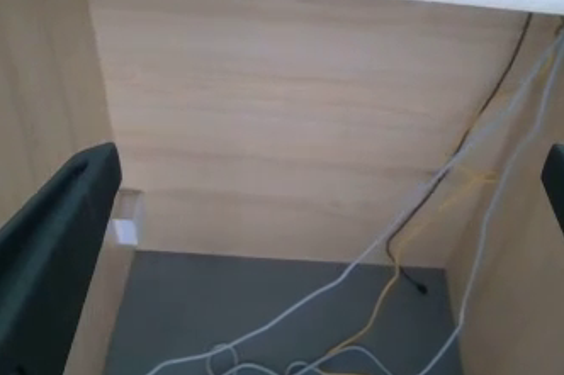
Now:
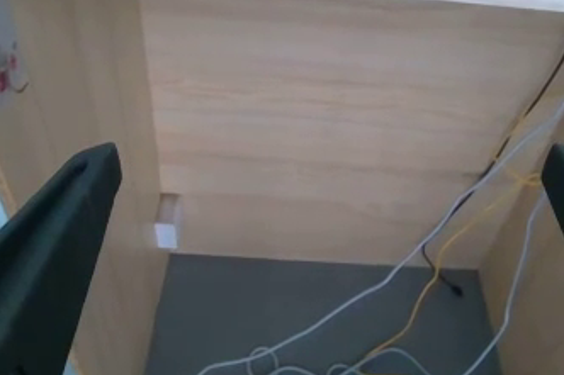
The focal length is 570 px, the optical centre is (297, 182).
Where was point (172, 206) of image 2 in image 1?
[132, 202]
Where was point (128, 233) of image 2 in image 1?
hidden
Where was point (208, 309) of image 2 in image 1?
[169, 306]
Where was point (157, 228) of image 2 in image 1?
[117, 224]
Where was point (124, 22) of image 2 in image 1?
[66, 16]
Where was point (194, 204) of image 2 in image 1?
[155, 200]
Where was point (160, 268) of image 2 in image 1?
[123, 265]
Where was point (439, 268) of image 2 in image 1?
[399, 266]
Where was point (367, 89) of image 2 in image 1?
[321, 85]
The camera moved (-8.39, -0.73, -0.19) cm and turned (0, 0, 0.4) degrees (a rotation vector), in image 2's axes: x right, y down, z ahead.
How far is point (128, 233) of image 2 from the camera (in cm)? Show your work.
Same point in image 1: hidden, so can't triangulate
Depth ≈ 89.9 cm
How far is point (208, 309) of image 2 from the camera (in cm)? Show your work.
Same point in image 1: (169, 306)
Lens distortion: small
With the camera's turn undone = (169, 306) rotated by (0, 0, -0.4) degrees = (170, 307)
Parallax in x = 170 - 208 = -38 px
Pixels from centre = 170 - 297 = -127 px
Depth = (focal length × move right - pixels from centre × move ahead) / parallax = (570 × (-8.39) - (-127) × (-0.19)) / (-38) = (-4782.3 - 24.13) / (-38) = -4806.43 / (-38) = 126.5 cm
